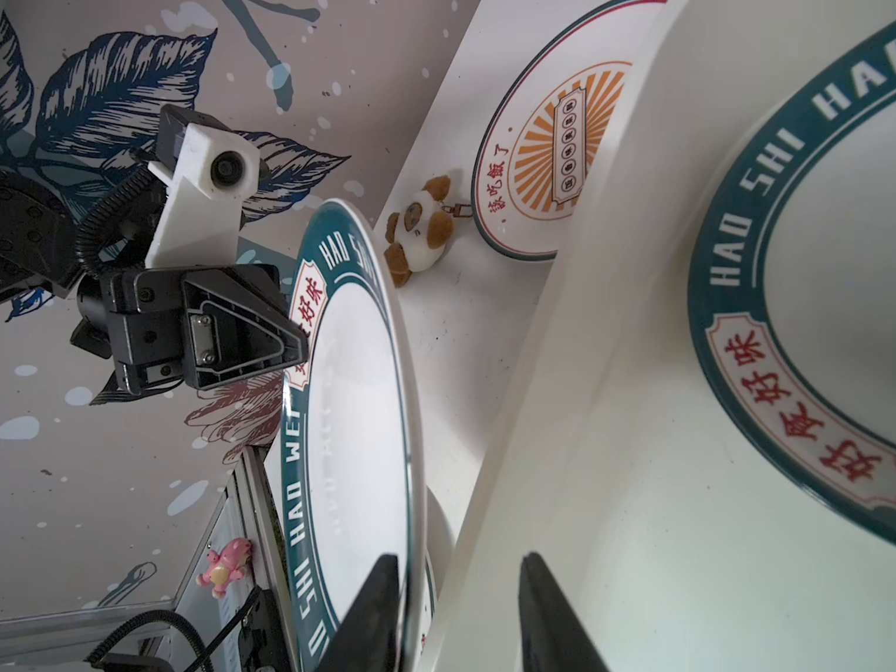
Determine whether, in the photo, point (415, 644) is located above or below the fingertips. Below
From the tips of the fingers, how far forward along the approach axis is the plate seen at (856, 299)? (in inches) 2.9 inches
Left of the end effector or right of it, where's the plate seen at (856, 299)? Right
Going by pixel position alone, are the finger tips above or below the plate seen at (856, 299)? Below
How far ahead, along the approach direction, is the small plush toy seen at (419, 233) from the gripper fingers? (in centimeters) 28.5 centimeters
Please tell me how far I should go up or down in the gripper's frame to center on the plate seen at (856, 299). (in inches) Up 1.4 inches
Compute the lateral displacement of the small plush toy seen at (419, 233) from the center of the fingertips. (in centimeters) Left 2.9 centimeters
